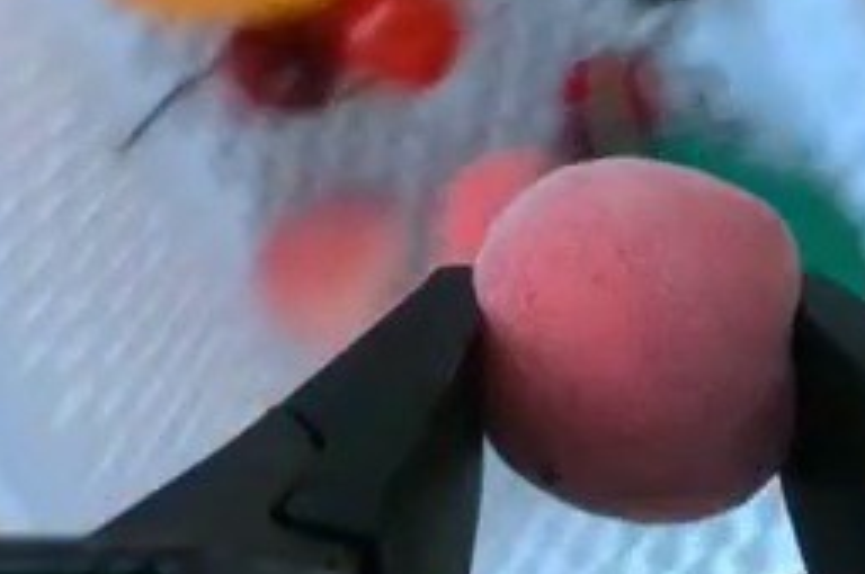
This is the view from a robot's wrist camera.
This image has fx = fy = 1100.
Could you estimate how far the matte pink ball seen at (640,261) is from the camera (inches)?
About 3.6 in.
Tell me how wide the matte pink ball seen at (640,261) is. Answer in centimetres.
About 2.6 cm.
